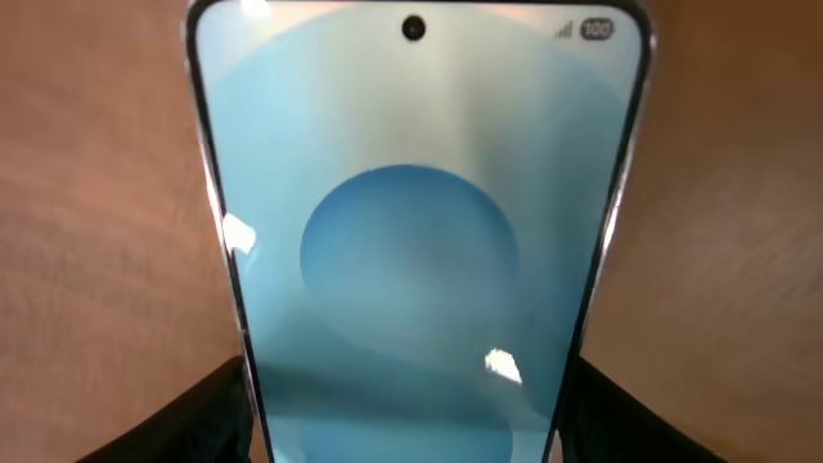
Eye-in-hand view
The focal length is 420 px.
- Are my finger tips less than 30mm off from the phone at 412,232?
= No
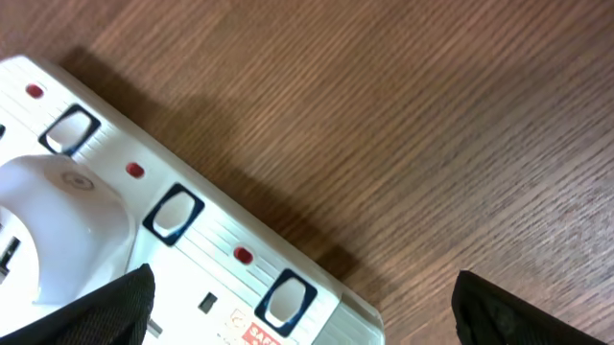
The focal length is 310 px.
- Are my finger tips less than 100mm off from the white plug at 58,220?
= Yes
